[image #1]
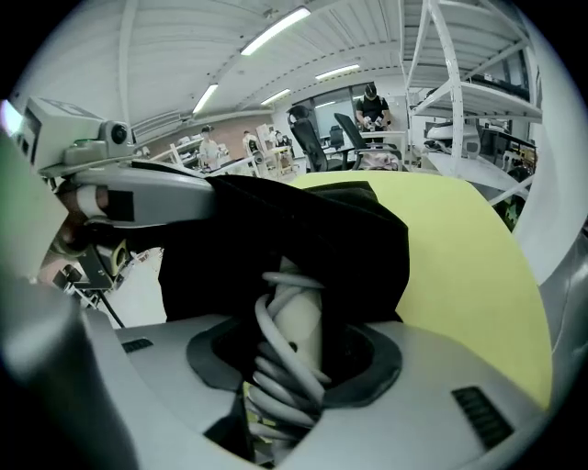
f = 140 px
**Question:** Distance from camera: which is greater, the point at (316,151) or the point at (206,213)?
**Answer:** point at (316,151)

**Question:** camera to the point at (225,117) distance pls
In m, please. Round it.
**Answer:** 3.62

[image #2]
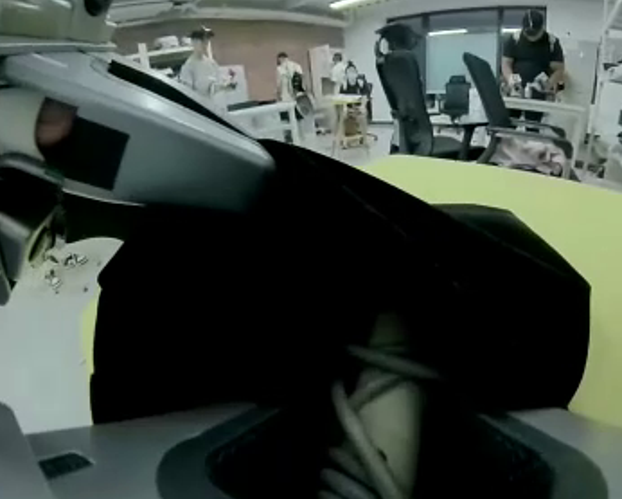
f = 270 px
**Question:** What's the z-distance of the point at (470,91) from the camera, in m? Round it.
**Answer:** 4.21

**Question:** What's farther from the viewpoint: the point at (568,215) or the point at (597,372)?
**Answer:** point at (568,215)

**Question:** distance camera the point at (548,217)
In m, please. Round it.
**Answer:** 0.26

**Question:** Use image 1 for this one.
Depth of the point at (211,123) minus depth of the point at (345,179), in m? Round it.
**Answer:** 3.01

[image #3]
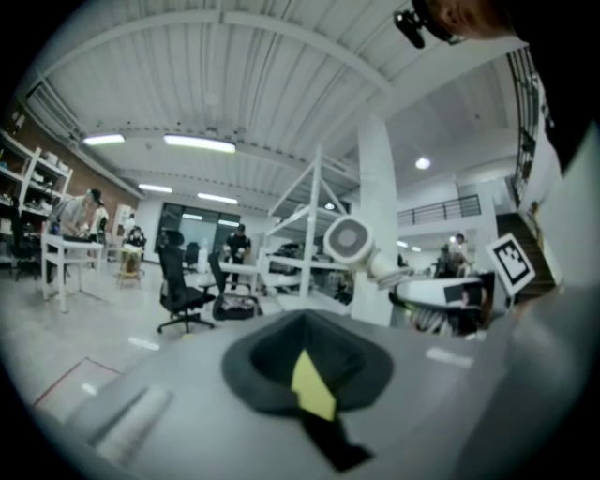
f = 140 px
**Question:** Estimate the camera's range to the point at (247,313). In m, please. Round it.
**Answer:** 1.25

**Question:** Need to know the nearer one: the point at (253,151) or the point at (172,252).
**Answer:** point at (172,252)

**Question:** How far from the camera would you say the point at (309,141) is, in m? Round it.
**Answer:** 2.02

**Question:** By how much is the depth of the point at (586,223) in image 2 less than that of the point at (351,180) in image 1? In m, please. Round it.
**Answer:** 0.17

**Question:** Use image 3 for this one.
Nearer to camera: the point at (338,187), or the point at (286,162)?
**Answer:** point at (338,187)

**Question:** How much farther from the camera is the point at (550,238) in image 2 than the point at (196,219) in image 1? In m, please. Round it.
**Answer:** 0.15

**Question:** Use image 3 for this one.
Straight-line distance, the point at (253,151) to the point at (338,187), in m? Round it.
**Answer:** 1.73

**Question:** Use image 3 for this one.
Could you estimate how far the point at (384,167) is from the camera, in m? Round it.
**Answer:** 1.06

